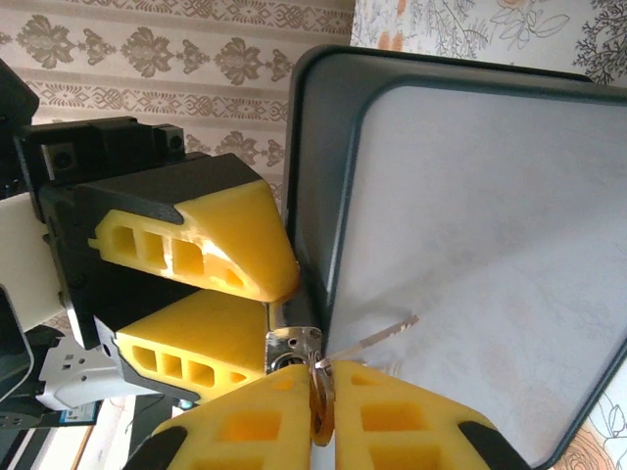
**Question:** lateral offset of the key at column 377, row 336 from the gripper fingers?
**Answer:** Right: 18 mm.

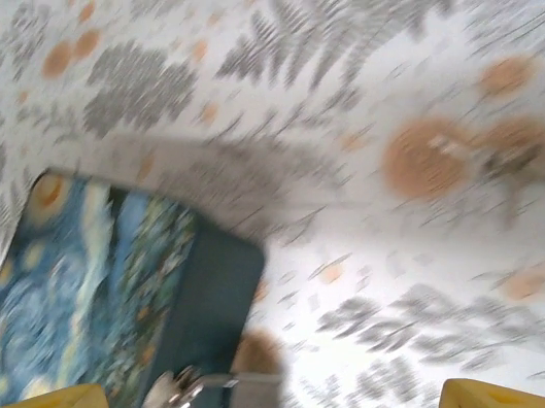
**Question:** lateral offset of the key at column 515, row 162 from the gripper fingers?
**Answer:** Right: 119 mm.

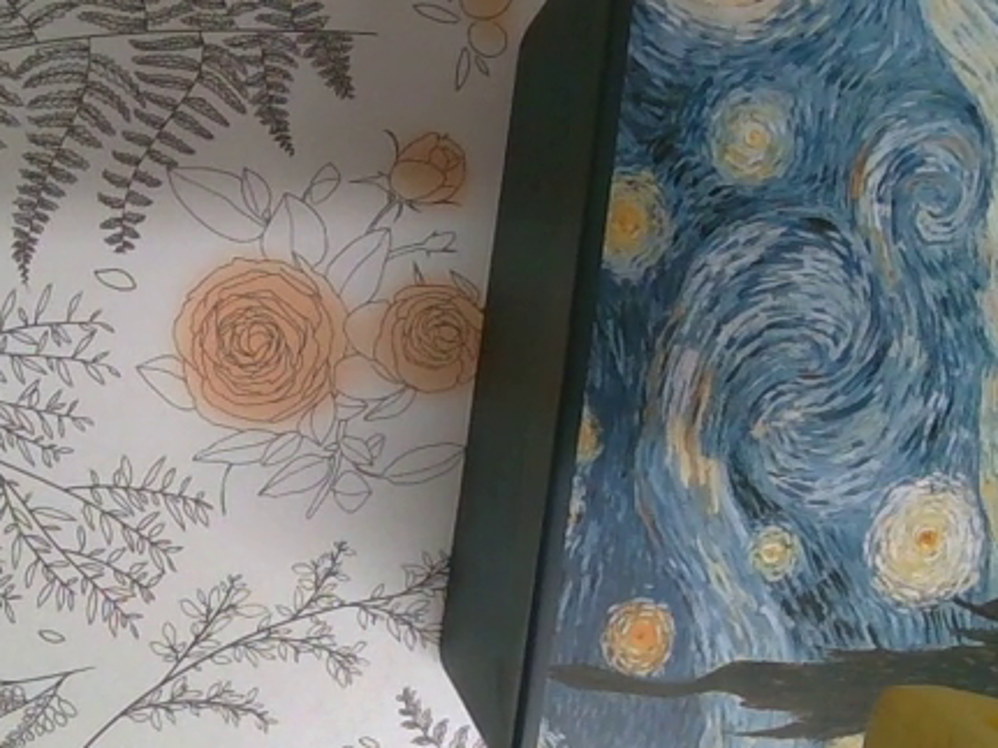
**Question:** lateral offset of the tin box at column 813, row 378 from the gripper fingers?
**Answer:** Right: 68 mm.

